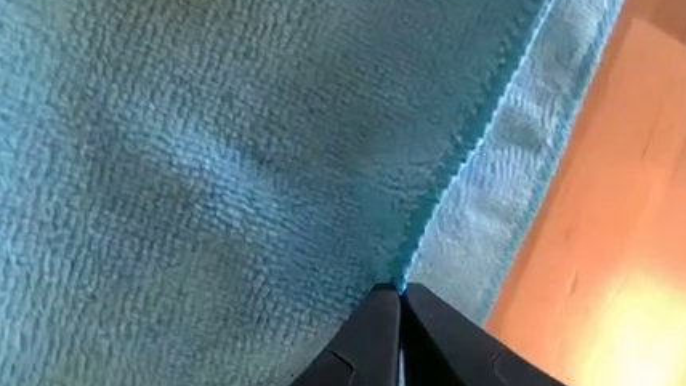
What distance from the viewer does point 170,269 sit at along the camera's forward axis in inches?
4.51

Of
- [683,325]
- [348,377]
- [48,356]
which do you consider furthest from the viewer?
[683,325]

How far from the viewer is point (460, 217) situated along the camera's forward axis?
5.29 inches

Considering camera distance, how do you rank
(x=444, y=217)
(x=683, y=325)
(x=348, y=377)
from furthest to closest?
1. (x=683, y=325)
2. (x=444, y=217)
3. (x=348, y=377)

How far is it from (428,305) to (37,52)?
3.44 inches

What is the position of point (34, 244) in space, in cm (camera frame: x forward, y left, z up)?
(10.5, 6.2, -1.0)

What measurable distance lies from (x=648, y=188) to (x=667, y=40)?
0.140ft

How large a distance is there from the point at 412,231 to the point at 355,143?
26 millimetres

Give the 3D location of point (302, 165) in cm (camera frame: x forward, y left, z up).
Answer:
(12.1, 0.9, 0.6)

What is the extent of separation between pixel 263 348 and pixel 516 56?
9.5 centimetres

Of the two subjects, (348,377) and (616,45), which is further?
(616,45)

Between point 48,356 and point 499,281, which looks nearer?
point 48,356

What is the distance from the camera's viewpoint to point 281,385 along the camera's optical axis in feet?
0.407

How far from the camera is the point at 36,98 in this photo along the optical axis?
0.334 feet

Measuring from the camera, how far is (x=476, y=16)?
129 mm

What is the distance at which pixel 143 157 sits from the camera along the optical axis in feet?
0.355

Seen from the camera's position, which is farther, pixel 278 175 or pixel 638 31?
pixel 638 31

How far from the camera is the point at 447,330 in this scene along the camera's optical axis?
8.0cm

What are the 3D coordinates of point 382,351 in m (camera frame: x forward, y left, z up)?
(0.073, -0.006, -0.023)

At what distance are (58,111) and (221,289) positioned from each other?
1.95 inches

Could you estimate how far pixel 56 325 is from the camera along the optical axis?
0.109 metres

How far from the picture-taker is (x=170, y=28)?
108mm

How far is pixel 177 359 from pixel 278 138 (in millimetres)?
56
